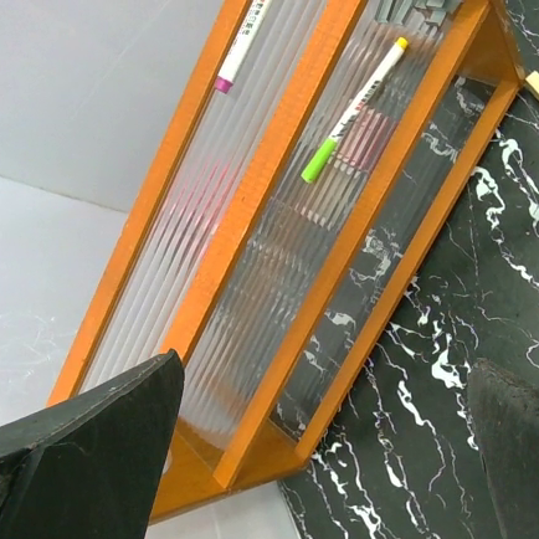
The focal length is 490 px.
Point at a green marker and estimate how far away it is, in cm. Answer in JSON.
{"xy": [324, 154], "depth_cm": 42.6}
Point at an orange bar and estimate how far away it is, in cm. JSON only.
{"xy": [196, 93], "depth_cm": 32.5}
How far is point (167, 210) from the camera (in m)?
0.34
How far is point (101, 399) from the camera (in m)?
0.10
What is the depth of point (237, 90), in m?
0.31
